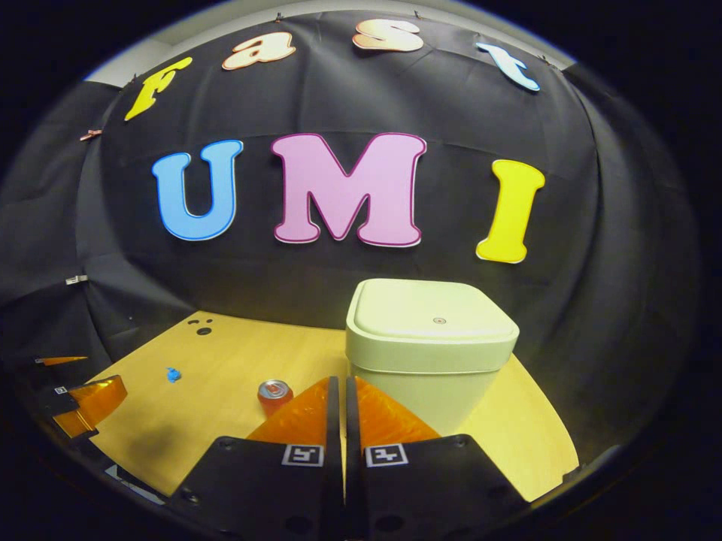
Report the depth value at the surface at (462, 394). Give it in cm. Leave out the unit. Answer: 22.7
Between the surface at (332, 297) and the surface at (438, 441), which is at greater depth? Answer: surface at (332, 297)
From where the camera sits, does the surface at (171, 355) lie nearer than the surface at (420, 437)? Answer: no
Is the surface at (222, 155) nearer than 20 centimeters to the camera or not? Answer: no
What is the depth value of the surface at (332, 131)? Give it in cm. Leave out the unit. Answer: 46.3
